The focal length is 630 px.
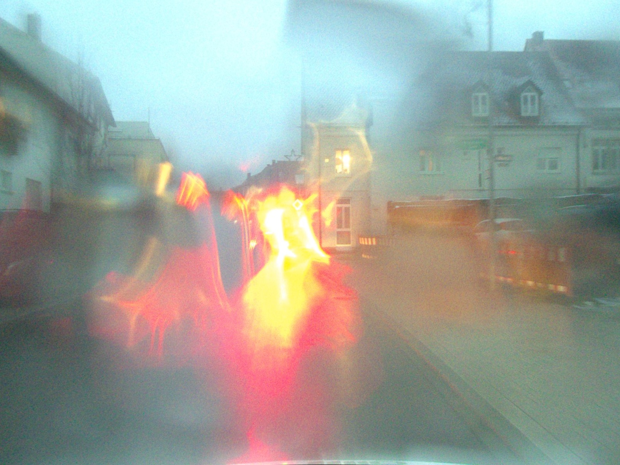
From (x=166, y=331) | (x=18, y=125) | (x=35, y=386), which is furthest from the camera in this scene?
(x=18, y=125)

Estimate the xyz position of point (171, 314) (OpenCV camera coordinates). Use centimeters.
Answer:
(-234, 133, 1066)

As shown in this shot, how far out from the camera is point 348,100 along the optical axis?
119ft

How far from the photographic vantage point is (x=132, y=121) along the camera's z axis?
7532 centimetres

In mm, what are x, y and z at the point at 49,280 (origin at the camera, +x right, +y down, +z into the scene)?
(-5464, 951, 13249)

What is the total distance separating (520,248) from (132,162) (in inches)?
2555

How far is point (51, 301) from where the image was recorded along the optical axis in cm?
1349

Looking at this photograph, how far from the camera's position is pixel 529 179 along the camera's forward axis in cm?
3544

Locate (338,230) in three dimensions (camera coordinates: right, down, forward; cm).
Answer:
(160, -12, 3523)

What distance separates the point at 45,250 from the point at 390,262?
13678 mm

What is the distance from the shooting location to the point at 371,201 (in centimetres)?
3469

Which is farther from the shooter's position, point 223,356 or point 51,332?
point 51,332

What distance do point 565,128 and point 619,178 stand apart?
5174 mm

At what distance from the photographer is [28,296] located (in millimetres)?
12786

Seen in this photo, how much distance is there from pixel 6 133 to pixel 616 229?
21.3 m

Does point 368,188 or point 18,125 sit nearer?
point 18,125

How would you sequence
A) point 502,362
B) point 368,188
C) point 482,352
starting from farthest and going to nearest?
1. point 368,188
2. point 482,352
3. point 502,362

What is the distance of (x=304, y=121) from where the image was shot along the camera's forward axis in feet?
141

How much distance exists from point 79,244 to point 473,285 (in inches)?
539

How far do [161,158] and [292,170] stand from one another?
33070mm

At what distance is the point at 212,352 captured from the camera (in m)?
7.54

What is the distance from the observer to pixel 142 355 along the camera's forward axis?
7518 millimetres

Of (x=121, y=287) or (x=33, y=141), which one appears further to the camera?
(x=33, y=141)
